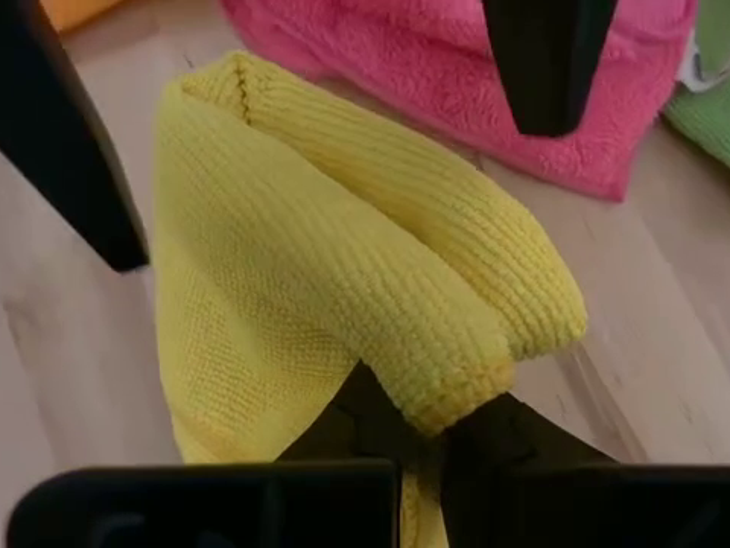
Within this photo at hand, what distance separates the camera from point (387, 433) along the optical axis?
0.066 m

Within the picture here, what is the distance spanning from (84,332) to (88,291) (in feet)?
0.049

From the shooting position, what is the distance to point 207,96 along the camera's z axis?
0.341ft

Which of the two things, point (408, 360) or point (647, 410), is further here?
point (647, 410)

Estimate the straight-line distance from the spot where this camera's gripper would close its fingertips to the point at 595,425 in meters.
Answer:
0.094

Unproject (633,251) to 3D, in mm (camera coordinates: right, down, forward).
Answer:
(98, -8, 177)

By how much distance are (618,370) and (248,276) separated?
0.139 meters

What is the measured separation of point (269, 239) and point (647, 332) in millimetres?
147

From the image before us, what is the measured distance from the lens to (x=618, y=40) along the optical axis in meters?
0.159

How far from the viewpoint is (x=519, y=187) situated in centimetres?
18.4

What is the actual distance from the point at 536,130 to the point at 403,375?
0.048 metres

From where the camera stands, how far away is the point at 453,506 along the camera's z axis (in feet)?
0.267

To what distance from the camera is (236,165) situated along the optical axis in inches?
3.69

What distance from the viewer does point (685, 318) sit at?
0.566ft

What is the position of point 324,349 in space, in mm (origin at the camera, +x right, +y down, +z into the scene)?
(-8, 15, 97)

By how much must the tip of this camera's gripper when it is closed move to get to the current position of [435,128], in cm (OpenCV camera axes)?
(1.4, -7.4, 7.8)

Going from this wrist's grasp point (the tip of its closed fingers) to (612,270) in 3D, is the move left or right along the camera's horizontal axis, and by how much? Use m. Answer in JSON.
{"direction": "right", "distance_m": 0.077}

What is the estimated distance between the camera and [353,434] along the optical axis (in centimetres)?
6.6

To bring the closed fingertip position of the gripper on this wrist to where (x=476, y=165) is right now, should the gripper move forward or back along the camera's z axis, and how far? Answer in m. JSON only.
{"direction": "forward", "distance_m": 0.079}

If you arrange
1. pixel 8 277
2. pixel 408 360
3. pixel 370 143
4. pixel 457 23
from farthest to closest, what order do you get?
pixel 8 277 > pixel 457 23 > pixel 370 143 > pixel 408 360

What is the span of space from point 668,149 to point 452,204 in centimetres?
14.1

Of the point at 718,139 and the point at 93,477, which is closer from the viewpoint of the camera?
the point at 93,477

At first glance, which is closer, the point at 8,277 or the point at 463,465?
the point at 463,465

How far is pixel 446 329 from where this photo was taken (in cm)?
7.3

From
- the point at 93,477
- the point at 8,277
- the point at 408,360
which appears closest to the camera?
the point at 93,477

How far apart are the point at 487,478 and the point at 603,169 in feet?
0.488

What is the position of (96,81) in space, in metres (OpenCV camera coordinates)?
(-0.105, -0.076, 0.196)
